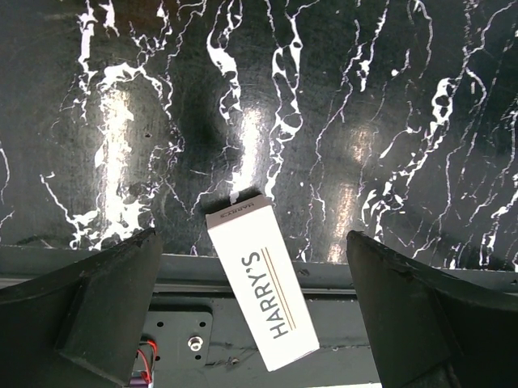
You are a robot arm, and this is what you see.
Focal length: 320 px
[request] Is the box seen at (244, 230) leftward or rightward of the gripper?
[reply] left
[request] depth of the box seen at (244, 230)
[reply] around 26.3 centimeters
